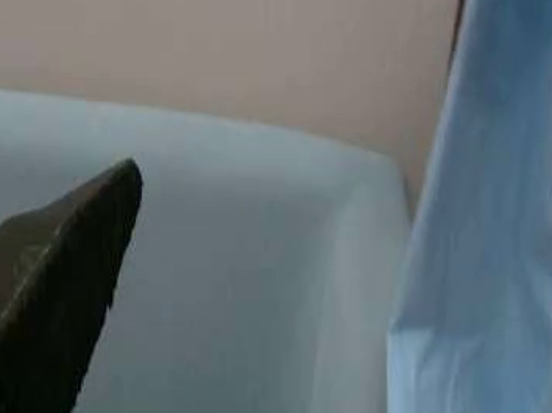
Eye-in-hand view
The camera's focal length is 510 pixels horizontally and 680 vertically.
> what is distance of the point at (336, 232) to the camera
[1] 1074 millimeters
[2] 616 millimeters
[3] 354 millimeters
2
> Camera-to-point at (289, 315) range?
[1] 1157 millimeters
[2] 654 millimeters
2
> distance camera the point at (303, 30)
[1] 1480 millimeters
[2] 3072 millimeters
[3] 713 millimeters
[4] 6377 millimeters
3
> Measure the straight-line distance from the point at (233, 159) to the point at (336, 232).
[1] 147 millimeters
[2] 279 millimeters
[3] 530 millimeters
1
